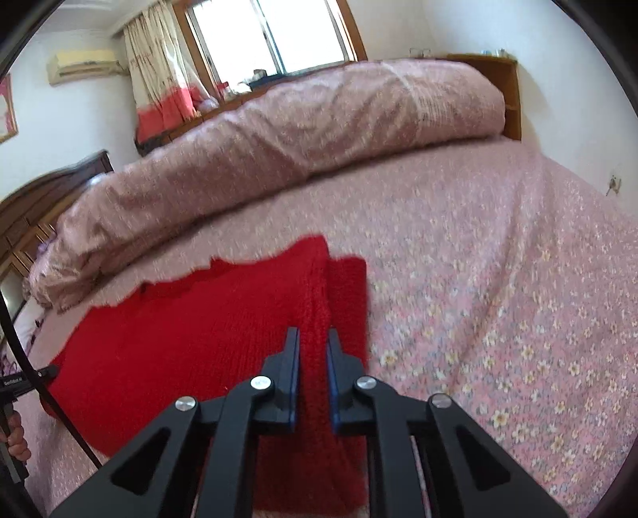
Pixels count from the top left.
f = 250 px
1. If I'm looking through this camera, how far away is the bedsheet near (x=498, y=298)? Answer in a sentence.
The estimated depth of the bedsheet near (x=498, y=298) from the camera is 13.7 centimeters.
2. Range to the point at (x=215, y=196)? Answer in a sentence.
The scene depth at the point at (x=215, y=196) is 37.2 centimeters.
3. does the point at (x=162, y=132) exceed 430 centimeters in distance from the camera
No
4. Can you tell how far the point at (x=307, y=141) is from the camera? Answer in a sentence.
The estimated depth of the point at (x=307, y=141) from the camera is 34.2 centimeters.
